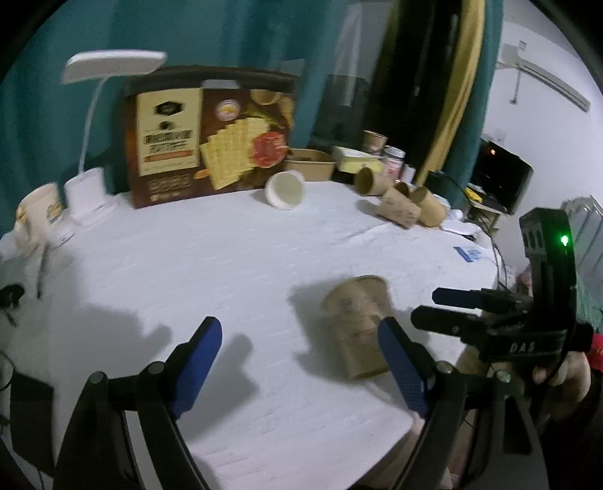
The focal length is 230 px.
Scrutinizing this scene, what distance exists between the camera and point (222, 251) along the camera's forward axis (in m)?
0.310

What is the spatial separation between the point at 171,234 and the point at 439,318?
0.354 m

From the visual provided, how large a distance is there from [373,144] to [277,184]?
415mm

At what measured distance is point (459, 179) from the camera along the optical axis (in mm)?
906

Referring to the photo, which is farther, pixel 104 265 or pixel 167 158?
pixel 167 158

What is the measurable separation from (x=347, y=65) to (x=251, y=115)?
3.977 feet

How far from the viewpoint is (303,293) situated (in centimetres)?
28.0

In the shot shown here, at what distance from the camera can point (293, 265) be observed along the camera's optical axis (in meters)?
0.316

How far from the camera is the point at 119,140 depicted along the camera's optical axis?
1.106 ft

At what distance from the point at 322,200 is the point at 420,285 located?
27.5cm

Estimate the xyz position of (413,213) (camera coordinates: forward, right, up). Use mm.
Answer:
(432, 237, 89)

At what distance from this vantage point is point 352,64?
3.381ft

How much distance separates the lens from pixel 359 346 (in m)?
0.187

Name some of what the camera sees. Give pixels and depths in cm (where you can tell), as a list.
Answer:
- white cup (285, 189): 42.2 cm
- cracker box (209, 132): 34.7 cm
- desk lamp (109, 64)
- brown paper cup (358, 328): 19.5 cm

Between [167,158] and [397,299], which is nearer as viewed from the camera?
[397,299]

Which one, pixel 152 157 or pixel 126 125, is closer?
pixel 126 125

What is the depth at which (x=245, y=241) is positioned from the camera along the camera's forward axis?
337mm

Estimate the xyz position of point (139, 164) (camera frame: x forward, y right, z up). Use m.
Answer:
(0.309, -0.276, 0.160)
